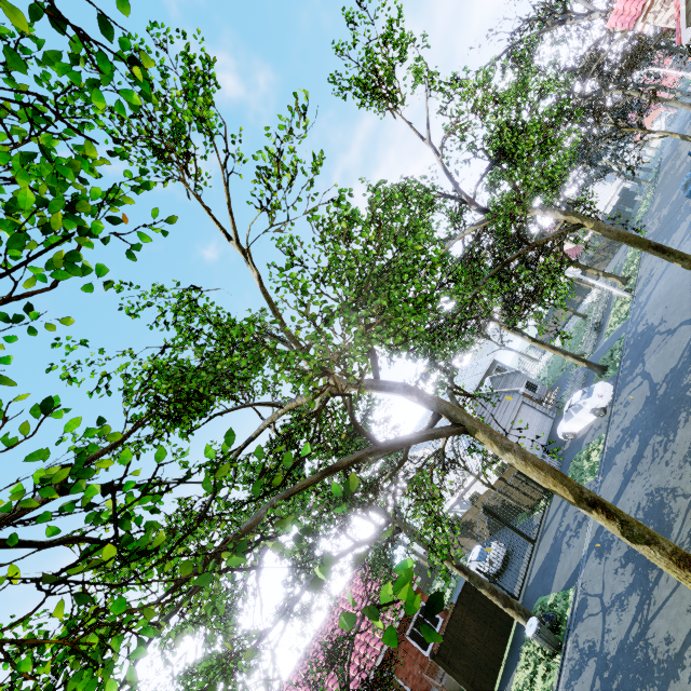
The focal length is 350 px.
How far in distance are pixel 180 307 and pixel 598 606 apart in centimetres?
1545

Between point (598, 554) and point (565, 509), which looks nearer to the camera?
point (598, 554)

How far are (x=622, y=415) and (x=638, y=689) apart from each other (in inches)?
484

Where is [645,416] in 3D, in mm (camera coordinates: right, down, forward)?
(13062, 3083, 15062)

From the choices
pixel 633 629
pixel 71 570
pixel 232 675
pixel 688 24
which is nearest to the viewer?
pixel 71 570

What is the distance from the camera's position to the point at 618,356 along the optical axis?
2223 cm

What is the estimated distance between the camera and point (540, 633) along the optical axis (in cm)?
1180

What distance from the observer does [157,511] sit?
11.3ft

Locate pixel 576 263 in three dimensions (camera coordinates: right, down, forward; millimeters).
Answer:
(21788, -7705, 32656)

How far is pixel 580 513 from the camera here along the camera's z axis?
15562mm

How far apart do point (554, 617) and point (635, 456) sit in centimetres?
696

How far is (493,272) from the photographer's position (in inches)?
591

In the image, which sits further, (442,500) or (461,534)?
(461,534)

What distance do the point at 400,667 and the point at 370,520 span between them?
15.4m

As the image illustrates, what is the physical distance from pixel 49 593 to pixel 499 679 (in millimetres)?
18376

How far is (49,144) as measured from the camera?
252 cm

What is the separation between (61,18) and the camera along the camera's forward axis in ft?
6.62

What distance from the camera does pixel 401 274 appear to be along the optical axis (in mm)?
9961

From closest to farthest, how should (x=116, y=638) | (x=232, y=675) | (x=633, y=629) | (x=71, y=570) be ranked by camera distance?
1. (x=71, y=570)
2. (x=116, y=638)
3. (x=633, y=629)
4. (x=232, y=675)

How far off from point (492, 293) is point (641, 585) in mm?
9680

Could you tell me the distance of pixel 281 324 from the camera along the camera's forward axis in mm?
9609

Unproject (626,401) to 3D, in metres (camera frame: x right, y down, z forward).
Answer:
(14.39, 2.84, 17.67)

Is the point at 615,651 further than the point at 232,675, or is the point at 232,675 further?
the point at 232,675
